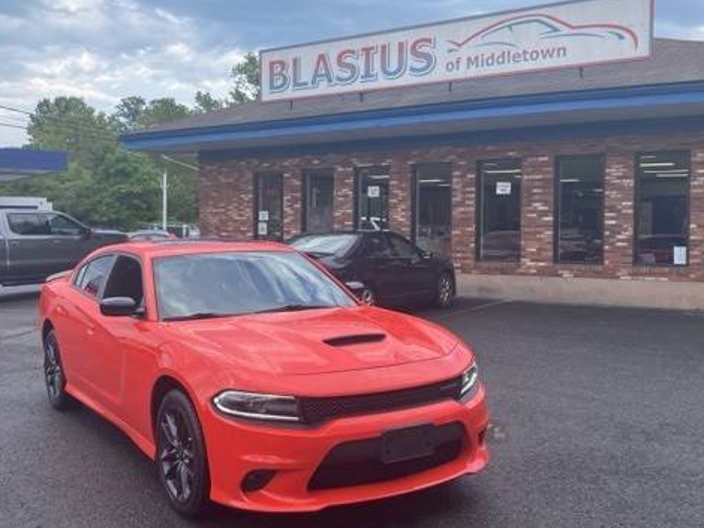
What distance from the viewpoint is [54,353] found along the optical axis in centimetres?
607

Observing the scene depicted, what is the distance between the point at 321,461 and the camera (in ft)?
10.9

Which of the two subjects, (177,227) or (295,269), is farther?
(177,227)

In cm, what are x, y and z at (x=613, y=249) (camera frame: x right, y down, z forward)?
(481, -27, 1364)

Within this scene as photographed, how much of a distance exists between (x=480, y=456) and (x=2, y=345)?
7201 mm

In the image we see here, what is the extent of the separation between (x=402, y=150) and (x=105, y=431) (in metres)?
11.4

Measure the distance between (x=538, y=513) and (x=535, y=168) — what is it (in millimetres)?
11176

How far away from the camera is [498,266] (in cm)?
1478

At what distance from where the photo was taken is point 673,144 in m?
13.1

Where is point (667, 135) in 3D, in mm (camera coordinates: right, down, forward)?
(5567, -2268, 13104)

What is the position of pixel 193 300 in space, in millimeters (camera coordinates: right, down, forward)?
(-997, 231, 4545)

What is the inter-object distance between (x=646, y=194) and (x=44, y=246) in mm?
11549

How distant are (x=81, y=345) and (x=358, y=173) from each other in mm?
11659

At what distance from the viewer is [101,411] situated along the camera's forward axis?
4.98 m

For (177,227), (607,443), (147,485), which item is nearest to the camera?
(147,485)

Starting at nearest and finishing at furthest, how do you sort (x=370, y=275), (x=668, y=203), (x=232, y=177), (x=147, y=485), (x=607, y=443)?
(x=147, y=485) < (x=607, y=443) < (x=370, y=275) < (x=668, y=203) < (x=232, y=177)

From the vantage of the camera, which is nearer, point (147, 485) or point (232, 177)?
point (147, 485)

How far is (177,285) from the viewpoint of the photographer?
15.3 feet

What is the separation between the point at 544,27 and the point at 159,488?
11825 mm

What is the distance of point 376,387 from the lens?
3490mm

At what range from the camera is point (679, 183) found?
520 inches

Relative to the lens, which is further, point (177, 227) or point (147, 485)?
point (177, 227)

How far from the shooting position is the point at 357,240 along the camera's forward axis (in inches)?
444
